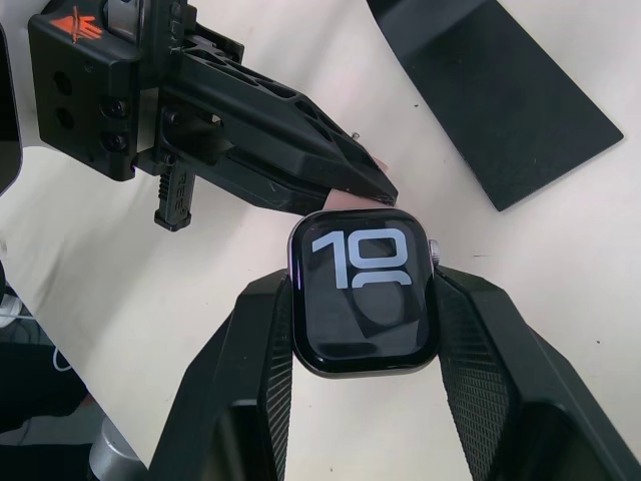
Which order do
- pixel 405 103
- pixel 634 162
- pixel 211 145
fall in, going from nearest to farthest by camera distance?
pixel 211 145
pixel 634 162
pixel 405 103

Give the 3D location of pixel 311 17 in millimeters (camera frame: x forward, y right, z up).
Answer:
(269, -5, 153)

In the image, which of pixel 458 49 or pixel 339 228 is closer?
pixel 339 228

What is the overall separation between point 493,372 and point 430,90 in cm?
18.7

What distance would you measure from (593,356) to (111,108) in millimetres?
198

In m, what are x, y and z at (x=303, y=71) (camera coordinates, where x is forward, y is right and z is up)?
(0.261, -0.010, 0.112)

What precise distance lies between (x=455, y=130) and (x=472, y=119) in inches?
0.39

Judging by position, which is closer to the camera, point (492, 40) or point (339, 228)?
point (339, 228)

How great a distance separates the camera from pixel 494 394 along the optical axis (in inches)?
2.45

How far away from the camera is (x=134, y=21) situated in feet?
0.32

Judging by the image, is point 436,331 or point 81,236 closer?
point 436,331

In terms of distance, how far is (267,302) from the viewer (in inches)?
3.14

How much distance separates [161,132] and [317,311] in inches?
2.93

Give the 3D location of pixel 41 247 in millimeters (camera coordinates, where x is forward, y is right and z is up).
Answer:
(321, -229, -7)

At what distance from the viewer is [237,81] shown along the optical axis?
105mm

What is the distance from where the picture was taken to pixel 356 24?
25.0 centimetres

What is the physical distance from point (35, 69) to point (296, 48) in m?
0.20

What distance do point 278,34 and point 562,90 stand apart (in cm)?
18.7

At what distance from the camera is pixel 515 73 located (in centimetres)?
19.7

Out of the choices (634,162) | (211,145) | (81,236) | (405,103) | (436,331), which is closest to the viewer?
(436,331)

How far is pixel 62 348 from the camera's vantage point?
0.29 meters

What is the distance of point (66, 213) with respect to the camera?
0.32 m

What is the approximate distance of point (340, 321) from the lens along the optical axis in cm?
8.8
